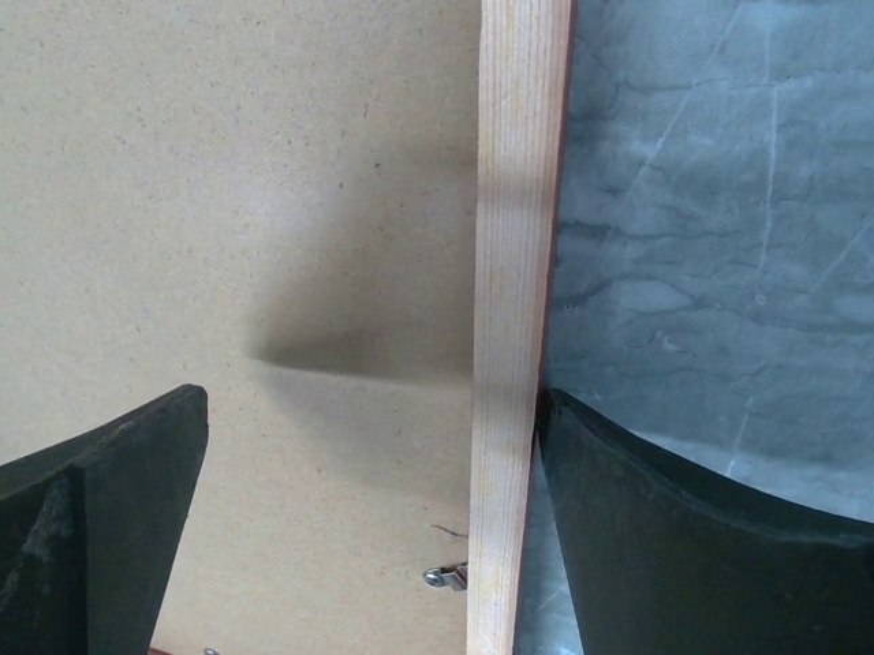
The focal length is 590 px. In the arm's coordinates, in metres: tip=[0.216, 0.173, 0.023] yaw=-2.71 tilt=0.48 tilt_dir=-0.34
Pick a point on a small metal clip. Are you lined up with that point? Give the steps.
Small metal clip: pixel (443, 576)
Spot straight below the gripper: (387, 371)
Gap right in the picture ≈ 0.019 m
Gap up in the picture ≈ -0.076 m
Picture right, in the arm's axes = (cos(yaw), sin(yaw)) = (cos(-2.71), sin(-2.71)) = (-0.908, -0.418)
Picture up, in the arm's axes = (-sin(yaw), cos(yaw)) = (0.418, -0.908)
Move = gap right · picture right + gap up · picture up = 0.019 · (-0.908, -0.418) + (-0.076) · (0.418, -0.908) = (-0.049, 0.061) m
Goal = tip + move = (0.216, 0.173) + (-0.049, 0.061) = (0.167, 0.234) m
Length of the move = √((-0.049)² + 0.061²) = 0.078 m
Lined up (within 0.02 m)? 0.078 ≥ 0.02, so no
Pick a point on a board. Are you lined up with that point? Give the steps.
Board: pixel (527, 27)
Spot straight below the gripper: (387, 371)
Gap right in the picture ≈ 0.029 m
Gap up in the picture ≈ 0.084 m
Picture right, in the arm's axes = (cos(yaw), sin(yaw)) = (cos(-2.71), sin(-2.71)) = (-0.908, -0.418)
Picture up, in the arm's axes = (-sin(yaw), cos(yaw)) = (0.418, -0.908)
Move = gap right · picture right + gap up · picture up = 0.029 · (-0.908, -0.418) + 0.084 · (0.418, -0.908) = (0.009, -0.088) m
Goal = tip + move = (0.216, 0.173) + (0.009, -0.088) = (0.225, 0.085) m
Length of the move = √(0.009² + (-0.088)²) = 0.088 m
Lined up (within 0.02 m)? 0.088 ≥ 0.02, so no
